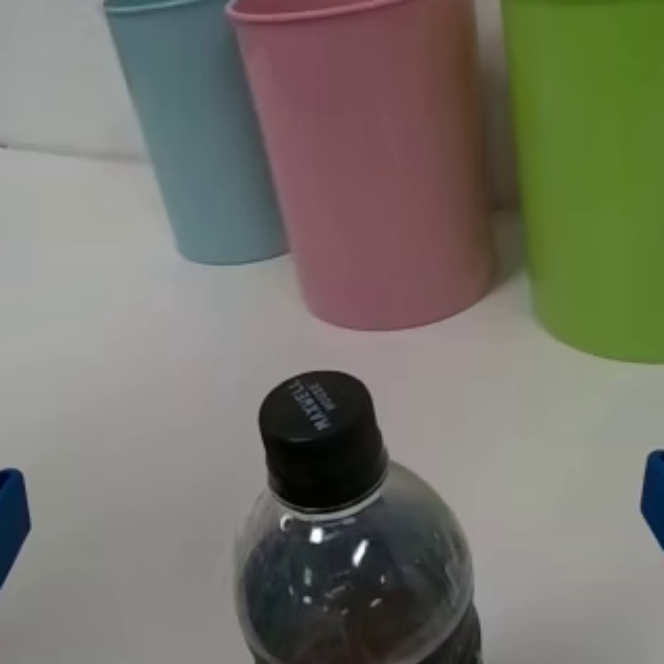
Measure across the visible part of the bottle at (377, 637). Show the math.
Physical span ≈ 6.5 cm
Endpoints: (253, 655), (478, 623)
Span in pixels = √((478 − 253)² + (655 − 623)²) = 227 px
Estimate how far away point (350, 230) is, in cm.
54.7
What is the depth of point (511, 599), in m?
0.363
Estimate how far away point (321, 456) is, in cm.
20.2
